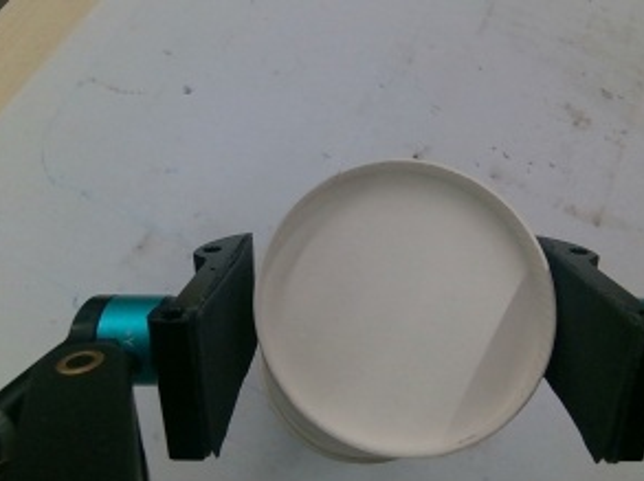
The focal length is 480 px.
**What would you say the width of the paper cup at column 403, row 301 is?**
Around 52 mm across.

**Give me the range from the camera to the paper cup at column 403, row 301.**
83 mm.

